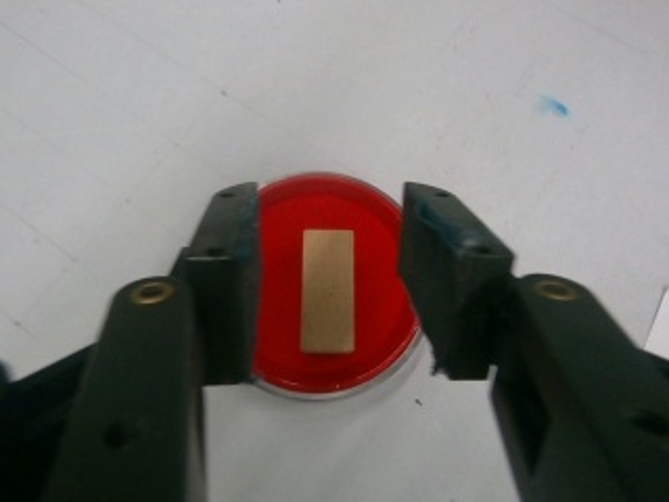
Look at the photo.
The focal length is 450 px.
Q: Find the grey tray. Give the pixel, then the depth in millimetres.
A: grey tray not visible
Q: For this image, determine the depth of point (x=552, y=193).
A: roughly 182 millimetres
Q: Can you see the dish? (Y/N)
A: Y
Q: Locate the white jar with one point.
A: no white jar visible
